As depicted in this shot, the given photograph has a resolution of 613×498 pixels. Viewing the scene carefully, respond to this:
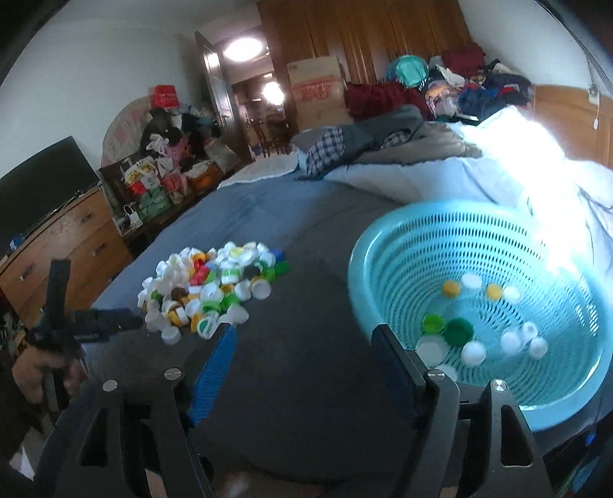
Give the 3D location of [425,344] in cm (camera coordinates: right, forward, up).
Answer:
(15.1, 24.8, -9.7)

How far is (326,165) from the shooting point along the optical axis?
2.668ft

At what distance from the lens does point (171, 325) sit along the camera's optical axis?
1.082 ft

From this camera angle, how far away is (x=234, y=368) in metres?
0.27

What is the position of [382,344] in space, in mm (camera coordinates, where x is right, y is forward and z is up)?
(36, 95, -35)

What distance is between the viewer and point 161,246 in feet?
2.13

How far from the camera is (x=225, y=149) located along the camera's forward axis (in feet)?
6.35

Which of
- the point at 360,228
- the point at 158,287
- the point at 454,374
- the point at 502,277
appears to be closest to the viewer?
the point at 454,374

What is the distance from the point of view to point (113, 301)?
1.474 ft

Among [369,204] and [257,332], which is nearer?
[257,332]

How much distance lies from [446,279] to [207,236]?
0.59 m

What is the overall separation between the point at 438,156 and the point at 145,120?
2.09 meters

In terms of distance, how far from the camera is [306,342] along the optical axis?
288 mm

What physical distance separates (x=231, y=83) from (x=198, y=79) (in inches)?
25.33

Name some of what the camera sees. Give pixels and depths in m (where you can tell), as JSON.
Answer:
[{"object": "wooden dresser", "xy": [65, 238]}, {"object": "white duvet", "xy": [498, 165]}, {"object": "teal perforated basket", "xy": [356, 276], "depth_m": 0.224}]

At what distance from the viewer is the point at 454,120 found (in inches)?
45.14

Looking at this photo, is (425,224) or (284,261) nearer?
(425,224)

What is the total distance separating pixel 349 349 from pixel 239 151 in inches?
104.86
